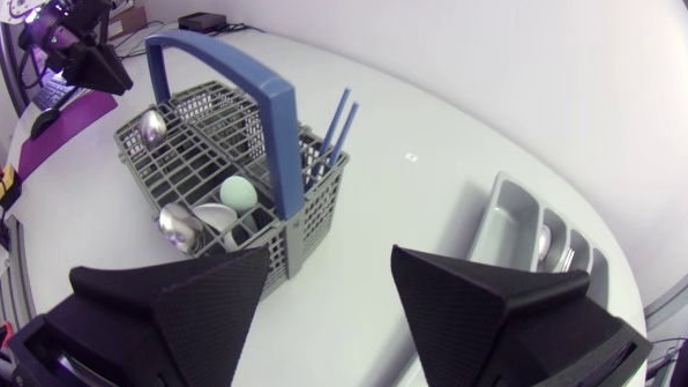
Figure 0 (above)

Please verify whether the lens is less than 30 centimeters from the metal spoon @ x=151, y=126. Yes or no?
yes

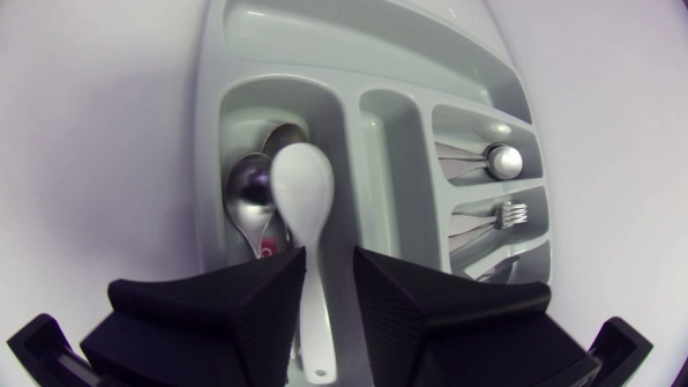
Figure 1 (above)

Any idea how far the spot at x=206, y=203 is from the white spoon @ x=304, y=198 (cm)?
Best guess: 4.5 centimeters.

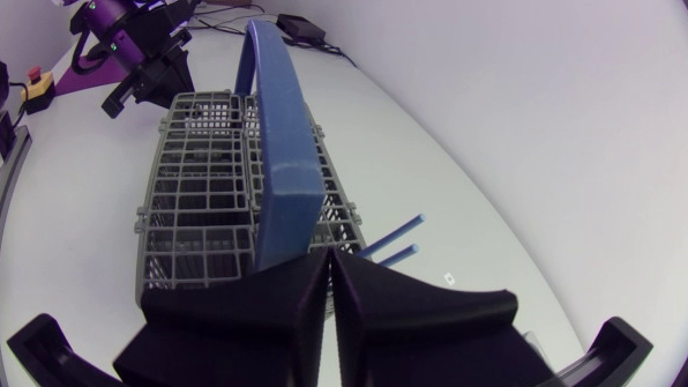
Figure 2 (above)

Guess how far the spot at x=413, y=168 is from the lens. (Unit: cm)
Around 50.2 centimeters.

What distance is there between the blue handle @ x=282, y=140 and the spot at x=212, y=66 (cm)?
Just about 60.1 centimeters.

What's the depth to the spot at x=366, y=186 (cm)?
Maybe 41.4 centimeters.

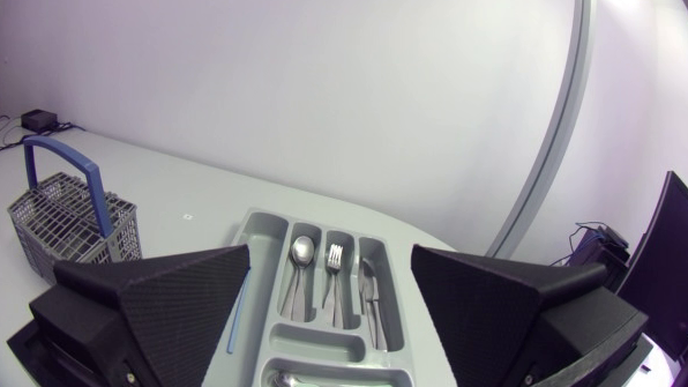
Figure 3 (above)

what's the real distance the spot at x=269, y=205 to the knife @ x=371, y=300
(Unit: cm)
34.4 centimeters

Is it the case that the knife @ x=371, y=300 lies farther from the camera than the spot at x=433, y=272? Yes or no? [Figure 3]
yes

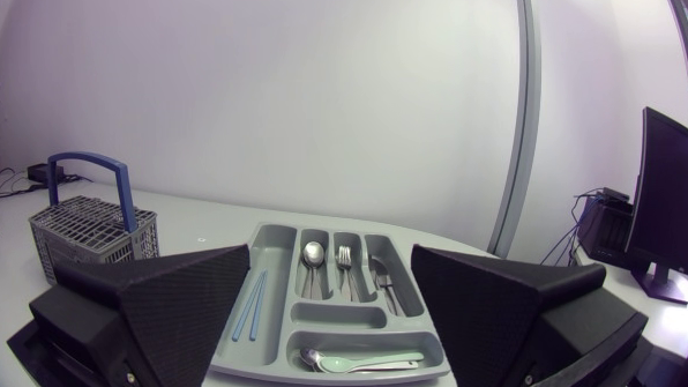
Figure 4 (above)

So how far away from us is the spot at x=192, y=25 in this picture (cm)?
I'd say 61.8 centimeters.

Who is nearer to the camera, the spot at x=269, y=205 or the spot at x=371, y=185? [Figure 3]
Looks like the spot at x=269, y=205.

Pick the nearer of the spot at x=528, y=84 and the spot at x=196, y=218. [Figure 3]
the spot at x=196, y=218

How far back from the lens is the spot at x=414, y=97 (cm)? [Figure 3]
67.3 centimeters.

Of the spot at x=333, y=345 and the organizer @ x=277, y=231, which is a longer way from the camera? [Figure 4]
The organizer @ x=277, y=231, it's more distant.

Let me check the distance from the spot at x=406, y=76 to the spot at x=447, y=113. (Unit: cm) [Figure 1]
Somewhere around 6.2 centimeters.

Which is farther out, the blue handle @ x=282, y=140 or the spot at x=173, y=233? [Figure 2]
The spot at x=173, y=233 is more distant.

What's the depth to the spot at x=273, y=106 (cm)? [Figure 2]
The camera is 8.3 centimeters from the spot at x=273, y=106.

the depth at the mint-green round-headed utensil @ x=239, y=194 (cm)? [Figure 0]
It's about 16.5 centimeters away.

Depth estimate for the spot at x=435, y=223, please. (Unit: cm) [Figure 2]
Depth: 41.3 centimeters.

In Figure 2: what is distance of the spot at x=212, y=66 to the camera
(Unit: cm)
Around 51.7 centimeters.

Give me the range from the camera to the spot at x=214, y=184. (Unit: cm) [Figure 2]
Roughly 16.7 centimeters from the viewpoint.

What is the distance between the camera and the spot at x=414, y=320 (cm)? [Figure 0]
It's 9.0 centimeters away.

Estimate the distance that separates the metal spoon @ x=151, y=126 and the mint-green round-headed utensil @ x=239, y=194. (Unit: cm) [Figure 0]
Somewhere around 13.1 centimeters.

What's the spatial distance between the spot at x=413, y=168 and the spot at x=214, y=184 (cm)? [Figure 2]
About 40.7 centimeters, straight-line.

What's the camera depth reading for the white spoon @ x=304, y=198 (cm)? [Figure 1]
11.8 centimeters or so.

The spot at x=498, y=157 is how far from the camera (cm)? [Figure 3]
76.3 centimeters, roughly.

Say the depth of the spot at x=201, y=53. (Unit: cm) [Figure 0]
About 12.5 centimeters from the camera.

